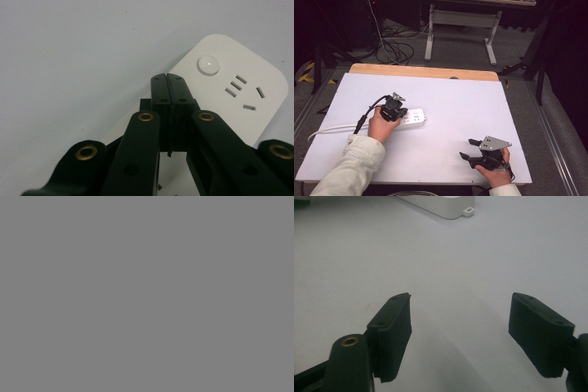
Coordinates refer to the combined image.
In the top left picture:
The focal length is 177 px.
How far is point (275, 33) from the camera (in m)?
0.172
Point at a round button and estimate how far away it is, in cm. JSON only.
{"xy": [208, 64], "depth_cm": 11.7}
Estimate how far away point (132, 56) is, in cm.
15.9
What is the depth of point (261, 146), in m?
0.061
